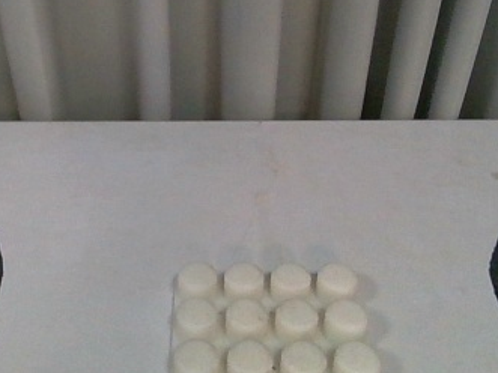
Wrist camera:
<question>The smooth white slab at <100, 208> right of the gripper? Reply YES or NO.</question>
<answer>NO</answer>
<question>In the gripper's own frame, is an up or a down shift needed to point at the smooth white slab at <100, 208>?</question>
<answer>down</answer>
